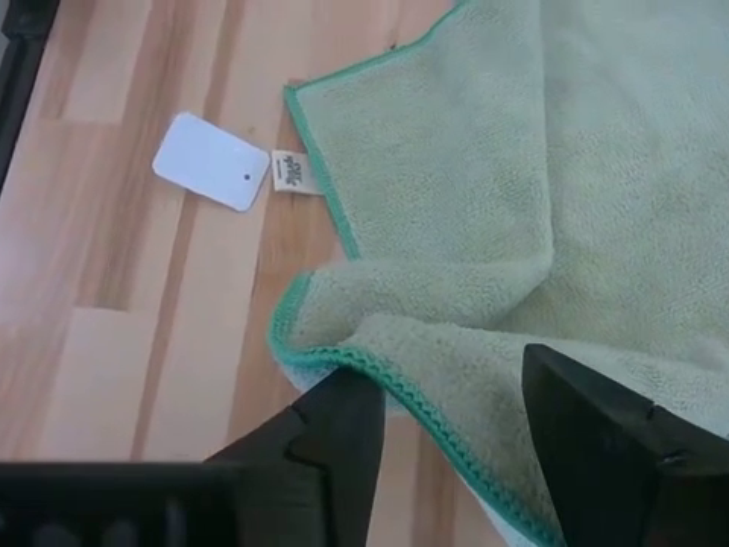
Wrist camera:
Q: Tell me the distance between the spot at pixel [292, 411] and the spot at pixel [199, 415]. Answer in metres.
A: about 0.182 metres
Q: The spot at pixel [199, 415] — depth? Answer in metres.
A: about 0.236 metres
Q: What's the camera depth reading for the spot at pixel [547, 192]? Answer in metres.
A: about 0.247 metres
Q: Who's farther from the camera here, the spot at pixel [292, 411] or the spot at pixel [471, 155]?
A: the spot at pixel [471, 155]
Q: From where the camera stands, is the spot at pixel [564, 376] or the spot at pixel [514, 204] closer?
A: the spot at pixel [564, 376]
Q: how far is the spot at pixel [564, 376] from the spot at pixel [514, 204] in real life
Answer in metres.
A: about 0.179 metres
Q: Is the spot at pixel [488, 211] less than 0.54 metres away from where the picture was taken?
A: yes
Q: Please compute the straight-line distance between the spot at pixel [488, 211] and the spot at pixel [471, 155]. Answer in metres.
A: about 0.033 metres
